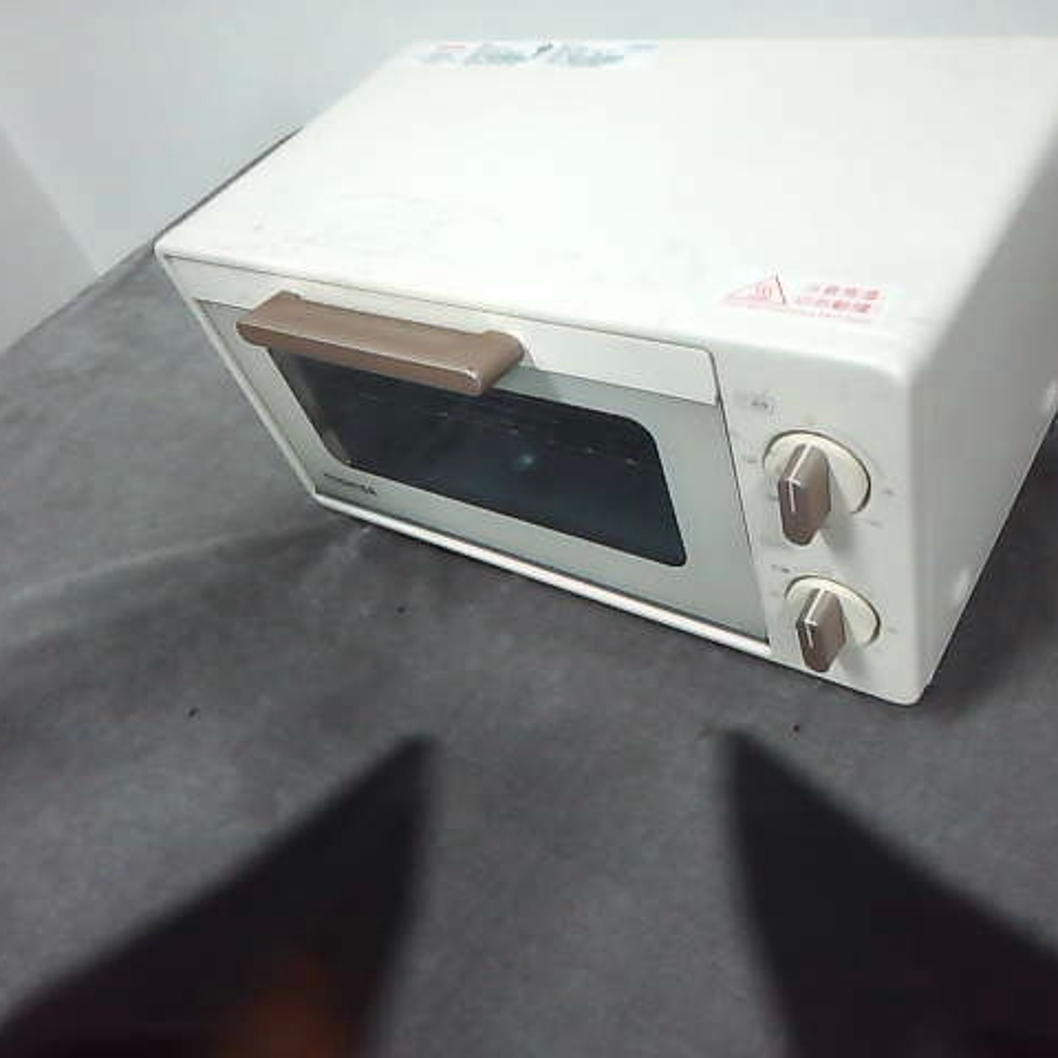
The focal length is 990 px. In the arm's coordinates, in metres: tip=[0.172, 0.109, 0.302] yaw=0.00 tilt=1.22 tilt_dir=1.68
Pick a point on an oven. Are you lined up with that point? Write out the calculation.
Oven: pixel (620, 331)
Going straight down, the gripper lands: below the image
Error right in the image ≈ -0.006 m
Error up in the image ≈ 0.222 m
Image right, in the arm's axes = (cos(yaw), sin(yaw)) = (cos(0.00), sin(0.00)) = (1.000, 0.000)
Image up, in the arm's axes = (-sin(yaw), cos(yaw)) = (0.000, 1.000)
Move = error right × image right + error up × image up = -0.006 × (1.000, 0.000) + 0.222 × (0.000, 1.000) = (-0.006, 0.222) m
New position = tip + move = (0.172, 0.109) + (-0.006, 0.222) = (0.166, 0.331) m
Distance to move = √((-0.006)² + 0.222²) = 0.222 m
Lined up (within 0.02 m)? 0.222 ≥ 0.02, so no
